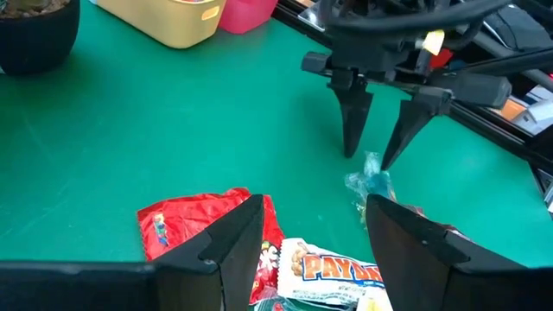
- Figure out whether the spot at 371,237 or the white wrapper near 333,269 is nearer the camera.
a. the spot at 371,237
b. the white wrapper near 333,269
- a.
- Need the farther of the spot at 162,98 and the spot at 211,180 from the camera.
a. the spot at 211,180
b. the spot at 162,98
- b.
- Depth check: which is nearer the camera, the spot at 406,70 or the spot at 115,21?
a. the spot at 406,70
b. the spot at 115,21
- a.
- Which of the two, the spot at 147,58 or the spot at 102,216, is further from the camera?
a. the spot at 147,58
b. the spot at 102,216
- a.
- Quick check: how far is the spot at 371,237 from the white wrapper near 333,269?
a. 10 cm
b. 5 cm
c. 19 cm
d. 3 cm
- a.
